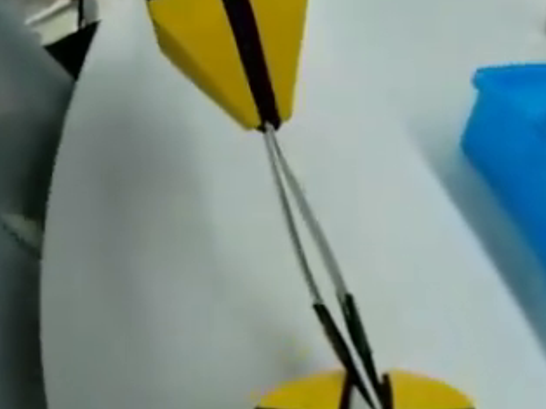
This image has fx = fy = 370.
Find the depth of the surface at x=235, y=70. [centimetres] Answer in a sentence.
The z-distance from the camera to the surface at x=235, y=70 is 10 centimetres.
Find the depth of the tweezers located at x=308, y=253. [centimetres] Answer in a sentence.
The z-distance from the camera to the tweezers located at x=308, y=253 is 17 centimetres.
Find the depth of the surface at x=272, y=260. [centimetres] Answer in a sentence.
The z-distance from the camera to the surface at x=272, y=260 is 17 centimetres.
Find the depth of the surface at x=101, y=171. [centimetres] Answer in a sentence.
The z-distance from the camera to the surface at x=101, y=171 is 22 centimetres.
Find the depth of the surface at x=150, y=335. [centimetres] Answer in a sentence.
The z-distance from the camera to the surface at x=150, y=335 is 16 centimetres.
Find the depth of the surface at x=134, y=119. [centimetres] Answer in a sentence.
The z-distance from the camera to the surface at x=134, y=119 is 24 centimetres.
